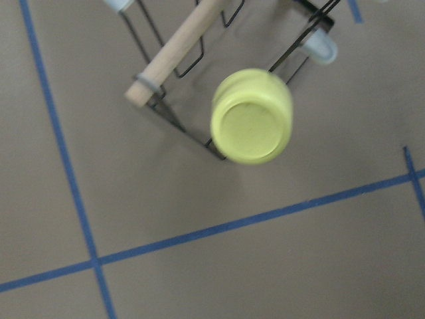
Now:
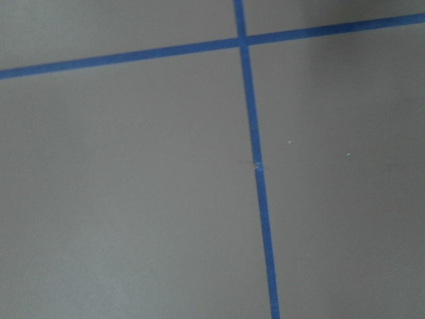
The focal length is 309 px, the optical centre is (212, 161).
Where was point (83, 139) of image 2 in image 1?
out of view
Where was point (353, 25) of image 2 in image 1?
[187, 237]
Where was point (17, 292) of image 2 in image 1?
out of view
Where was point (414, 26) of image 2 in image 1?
[240, 229]
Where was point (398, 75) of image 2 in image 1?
[235, 274]
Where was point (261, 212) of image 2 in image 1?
out of view
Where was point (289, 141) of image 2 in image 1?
out of view
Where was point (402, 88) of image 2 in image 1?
[241, 285]
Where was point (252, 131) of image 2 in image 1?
out of view
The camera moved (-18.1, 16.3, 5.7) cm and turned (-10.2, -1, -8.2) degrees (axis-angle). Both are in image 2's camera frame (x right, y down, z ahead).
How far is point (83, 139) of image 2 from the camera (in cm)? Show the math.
Same point in image 1: out of view, so can't triangulate
Depth by eye ≈ 34.6 cm
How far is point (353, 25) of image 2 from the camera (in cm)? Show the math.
Same point in image 1: (187, 237)
Lens distortion: small
With the camera's turn undone = (187, 237) rotated by (10.2, 1, 8.2) degrees = (187, 177)
Parallax in x = 187 - 353 = -166 px
Pixels from centre = 187 - 212 = -25 px
Depth = (focal length × move right - pixels from centre × move ahead) / parallax = (309 × (-18.1) - (-25) × 5.7) / (-166) = (-5592.9 - (-142.5)) / (-166) = -5450.4 / (-166) = 32.8 cm
